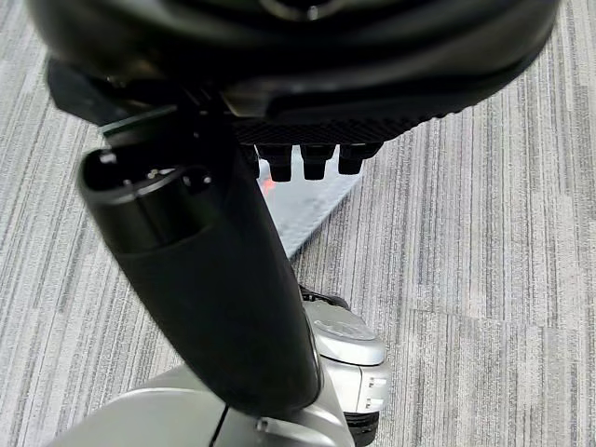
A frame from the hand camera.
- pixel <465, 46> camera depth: 41 mm.
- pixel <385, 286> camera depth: 581 mm.
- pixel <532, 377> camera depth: 524 mm.
